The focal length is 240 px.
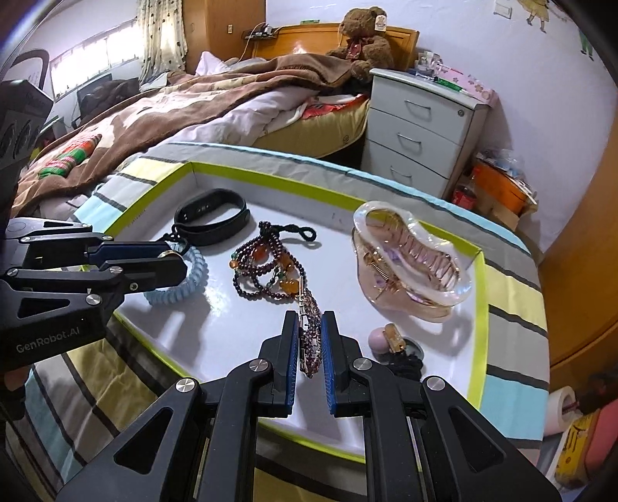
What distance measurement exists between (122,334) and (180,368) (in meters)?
0.080

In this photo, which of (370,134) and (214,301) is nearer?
(214,301)

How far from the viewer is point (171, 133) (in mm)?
479

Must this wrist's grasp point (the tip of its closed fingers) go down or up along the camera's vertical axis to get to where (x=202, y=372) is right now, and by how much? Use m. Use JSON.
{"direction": "down", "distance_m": 0.029}

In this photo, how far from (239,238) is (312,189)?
68 mm

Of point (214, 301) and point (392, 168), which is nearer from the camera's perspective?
point (214, 301)

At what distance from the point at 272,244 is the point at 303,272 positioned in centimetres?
3.0

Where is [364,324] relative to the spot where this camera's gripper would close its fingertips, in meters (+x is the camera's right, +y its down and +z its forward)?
(0.034, 0.004, 0.012)

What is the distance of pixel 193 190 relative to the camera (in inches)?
8.72

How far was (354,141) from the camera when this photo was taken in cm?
93.5

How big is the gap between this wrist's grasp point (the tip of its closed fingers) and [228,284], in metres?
0.063

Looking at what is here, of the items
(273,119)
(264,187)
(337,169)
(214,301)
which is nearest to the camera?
(214,301)

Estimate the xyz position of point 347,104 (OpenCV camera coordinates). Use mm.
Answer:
(156, -599, 770)

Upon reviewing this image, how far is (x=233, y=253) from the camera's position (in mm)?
157

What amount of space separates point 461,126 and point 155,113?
101.3cm

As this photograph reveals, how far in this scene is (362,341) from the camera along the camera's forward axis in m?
0.134

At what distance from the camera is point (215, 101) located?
27.18 inches

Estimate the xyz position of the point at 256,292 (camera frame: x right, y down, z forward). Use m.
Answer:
(-0.033, 0.021, 0.150)

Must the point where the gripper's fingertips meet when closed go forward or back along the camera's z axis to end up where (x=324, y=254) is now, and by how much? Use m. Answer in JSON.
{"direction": "forward", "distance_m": 0.045}

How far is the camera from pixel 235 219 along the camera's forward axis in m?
0.174

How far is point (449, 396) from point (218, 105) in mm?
884

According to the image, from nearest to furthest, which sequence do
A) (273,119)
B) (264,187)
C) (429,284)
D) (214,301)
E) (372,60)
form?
(429,284) → (214,301) → (264,187) → (273,119) → (372,60)

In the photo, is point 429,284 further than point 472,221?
No

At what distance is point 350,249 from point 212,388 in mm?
138

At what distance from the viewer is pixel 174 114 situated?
23.74 inches

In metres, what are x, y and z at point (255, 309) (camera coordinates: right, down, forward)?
(-0.033, 0.032, 0.145)

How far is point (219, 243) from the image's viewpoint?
17.8cm
